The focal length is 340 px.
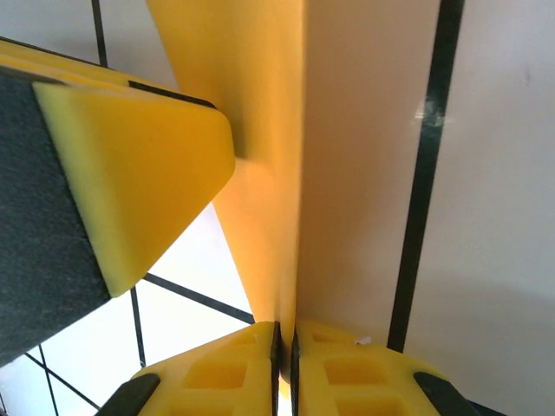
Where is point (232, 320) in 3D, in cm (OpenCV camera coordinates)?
(-1.4, 3.5, 11.0)

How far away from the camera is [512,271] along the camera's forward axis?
0.215ft

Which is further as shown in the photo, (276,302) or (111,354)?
(111,354)

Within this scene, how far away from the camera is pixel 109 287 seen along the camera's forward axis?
5.7cm

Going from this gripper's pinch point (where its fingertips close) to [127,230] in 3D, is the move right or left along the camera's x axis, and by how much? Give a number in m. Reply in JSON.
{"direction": "left", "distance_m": 0.027}

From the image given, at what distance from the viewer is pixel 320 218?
84 millimetres

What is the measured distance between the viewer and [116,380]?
0.166 m

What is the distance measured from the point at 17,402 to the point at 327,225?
317 millimetres

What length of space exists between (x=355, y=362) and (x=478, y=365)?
29 mm

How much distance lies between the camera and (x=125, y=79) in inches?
3.16

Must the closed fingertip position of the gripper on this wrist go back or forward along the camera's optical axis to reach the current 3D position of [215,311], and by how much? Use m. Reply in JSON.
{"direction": "forward", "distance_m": 0.020}

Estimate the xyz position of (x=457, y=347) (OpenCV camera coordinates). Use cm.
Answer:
(4.0, 3.0, 7.5)

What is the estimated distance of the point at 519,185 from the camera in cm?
6.1

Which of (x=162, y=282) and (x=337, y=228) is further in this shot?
(x=162, y=282)

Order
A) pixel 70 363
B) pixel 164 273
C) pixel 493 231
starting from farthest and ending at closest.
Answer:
pixel 70 363, pixel 164 273, pixel 493 231

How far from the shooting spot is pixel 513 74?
2.26 inches

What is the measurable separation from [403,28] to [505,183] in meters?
0.034

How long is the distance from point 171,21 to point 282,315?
0.273 ft

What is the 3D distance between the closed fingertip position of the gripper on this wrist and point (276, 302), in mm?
10

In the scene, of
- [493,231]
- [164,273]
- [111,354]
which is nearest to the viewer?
[493,231]

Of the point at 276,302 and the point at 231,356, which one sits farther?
the point at 276,302

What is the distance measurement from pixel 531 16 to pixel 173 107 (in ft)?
0.199

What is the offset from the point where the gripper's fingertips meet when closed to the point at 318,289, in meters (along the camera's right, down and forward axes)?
(0.009, -0.014, -0.003)

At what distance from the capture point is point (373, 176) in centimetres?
7.4

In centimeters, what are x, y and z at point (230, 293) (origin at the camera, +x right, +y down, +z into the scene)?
(-1.5, 2.6, 10.7)

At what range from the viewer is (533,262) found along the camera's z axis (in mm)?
63

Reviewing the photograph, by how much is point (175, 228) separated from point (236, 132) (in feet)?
0.107
